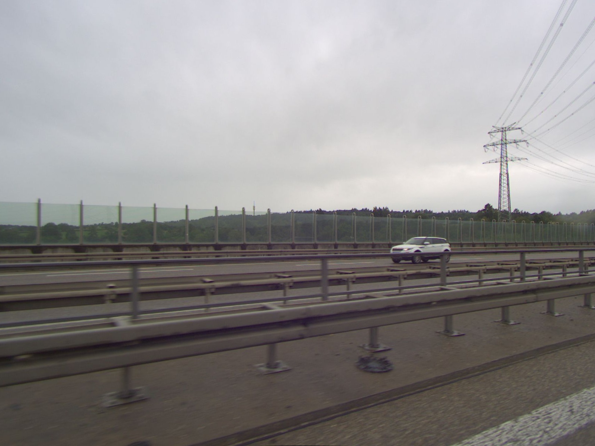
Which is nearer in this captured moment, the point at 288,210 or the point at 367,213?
the point at 288,210

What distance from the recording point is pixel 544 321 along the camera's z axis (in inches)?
226

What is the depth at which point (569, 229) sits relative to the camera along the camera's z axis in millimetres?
50033

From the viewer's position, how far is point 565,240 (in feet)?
161

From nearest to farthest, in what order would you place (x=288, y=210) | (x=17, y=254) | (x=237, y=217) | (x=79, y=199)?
(x=17, y=254)
(x=79, y=199)
(x=237, y=217)
(x=288, y=210)

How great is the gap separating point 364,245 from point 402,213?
17.8 ft

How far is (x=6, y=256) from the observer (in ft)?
61.6

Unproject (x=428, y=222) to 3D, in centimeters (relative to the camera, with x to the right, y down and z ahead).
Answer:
(1305, 0, 3622)

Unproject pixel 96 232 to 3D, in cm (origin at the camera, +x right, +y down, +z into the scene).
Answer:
(-1186, 54, 2186)

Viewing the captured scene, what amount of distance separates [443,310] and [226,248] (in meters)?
22.2

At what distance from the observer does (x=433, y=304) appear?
14.7 ft

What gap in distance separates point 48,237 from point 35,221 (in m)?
1.04

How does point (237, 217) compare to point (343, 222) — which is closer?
point (237, 217)

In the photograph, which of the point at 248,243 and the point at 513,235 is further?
the point at 513,235

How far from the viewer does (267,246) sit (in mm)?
27126

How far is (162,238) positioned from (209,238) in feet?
9.90

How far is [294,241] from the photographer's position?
28275 mm

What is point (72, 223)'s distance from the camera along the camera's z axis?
2129 centimetres

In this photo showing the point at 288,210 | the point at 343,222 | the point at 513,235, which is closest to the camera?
the point at 288,210

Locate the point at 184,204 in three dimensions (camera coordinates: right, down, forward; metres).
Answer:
(-7.46, -1.15, 24.38)

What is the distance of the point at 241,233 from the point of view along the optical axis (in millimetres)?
26200

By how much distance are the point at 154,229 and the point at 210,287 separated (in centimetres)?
1968

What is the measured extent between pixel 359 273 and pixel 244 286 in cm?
270
